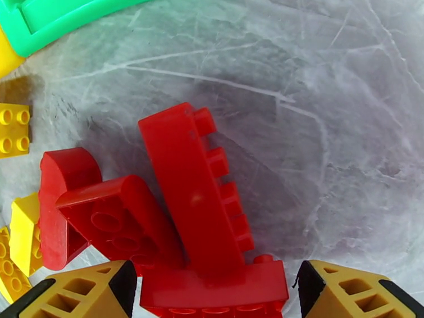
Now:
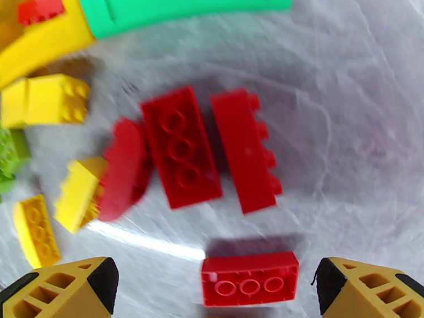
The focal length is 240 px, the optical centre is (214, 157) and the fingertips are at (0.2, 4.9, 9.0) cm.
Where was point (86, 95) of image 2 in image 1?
[25, 122]
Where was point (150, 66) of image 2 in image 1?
[88, 79]
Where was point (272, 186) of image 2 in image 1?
[236, 240]
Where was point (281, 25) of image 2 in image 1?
[251, 7]
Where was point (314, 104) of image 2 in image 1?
[302, 111]
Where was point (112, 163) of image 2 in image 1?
[40, 206]
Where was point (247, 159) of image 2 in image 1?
[197, 209]
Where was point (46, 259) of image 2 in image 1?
[18, 293]
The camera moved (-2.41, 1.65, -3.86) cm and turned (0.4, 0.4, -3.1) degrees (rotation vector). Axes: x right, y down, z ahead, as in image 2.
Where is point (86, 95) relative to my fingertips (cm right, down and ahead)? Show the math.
In image 1: (25, 122)
Lens distortion: too large to triangulate
Estimated depth ≈ 14.5 cm
Right of the camera ≈ -9.1 cm
Down from the camera ≈ -4.3 cm
Offset = (right, down, depth) − fingertips = (-9.1, -4.3, 14.5) − (0.2, 4.9, 9.0) = (-9.3, -9.2, 5.5) cm
Between the fingers? no
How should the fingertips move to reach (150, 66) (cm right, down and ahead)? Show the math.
In image 1: (88, 79)
Lens distortion: too large to triangulate
Estimated depth ≈ 14.8 cm
Right of the camera ≈ -4.3 cm
Down from the camera ≈ -6.2 cm
Offset = (right, down, depth) − fingertips = (-4.3, -6.2, 14.8) − (0.2, 4.9, 9.0) = (-4.5, -11.1, 5.8) cm
Between the fingers? no
